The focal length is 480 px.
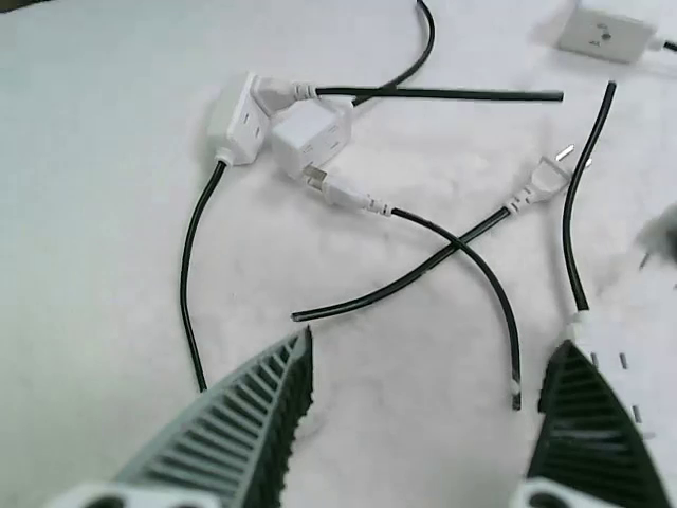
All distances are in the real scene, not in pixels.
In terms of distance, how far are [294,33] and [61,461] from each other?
295 millimetres

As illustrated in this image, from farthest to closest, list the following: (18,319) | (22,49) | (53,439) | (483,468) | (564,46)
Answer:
1. (22,49)
2. (564,46)
3. (18,319)
4. (53,439)
5. (483,468)

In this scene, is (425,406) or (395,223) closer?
(425,406)

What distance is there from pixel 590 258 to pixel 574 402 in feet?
0.542

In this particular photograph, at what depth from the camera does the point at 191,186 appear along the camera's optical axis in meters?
0.287

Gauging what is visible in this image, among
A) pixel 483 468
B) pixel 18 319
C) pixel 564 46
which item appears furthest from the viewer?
pixel 564 46

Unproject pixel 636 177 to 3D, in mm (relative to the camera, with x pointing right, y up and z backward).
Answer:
(160, 42, -257)

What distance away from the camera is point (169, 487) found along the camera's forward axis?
7.7cm

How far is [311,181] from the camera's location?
0.268m

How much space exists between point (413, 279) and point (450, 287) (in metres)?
0.019

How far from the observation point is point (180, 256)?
266mm

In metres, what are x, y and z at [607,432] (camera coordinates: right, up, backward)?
(0.049, -0.032, -0.087)

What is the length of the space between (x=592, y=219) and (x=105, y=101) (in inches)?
12.37

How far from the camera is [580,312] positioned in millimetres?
224

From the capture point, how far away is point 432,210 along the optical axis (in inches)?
10.29

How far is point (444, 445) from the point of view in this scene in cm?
20.8

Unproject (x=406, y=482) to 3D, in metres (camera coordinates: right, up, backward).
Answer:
(0.029, -0.096, -0.203)

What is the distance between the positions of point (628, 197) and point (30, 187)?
0.349 m

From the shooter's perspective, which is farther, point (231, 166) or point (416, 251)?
point (231, 166)

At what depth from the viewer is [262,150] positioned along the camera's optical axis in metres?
0.293

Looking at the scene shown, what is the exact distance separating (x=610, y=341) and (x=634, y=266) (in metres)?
0.045

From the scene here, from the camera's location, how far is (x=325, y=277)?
250 mm
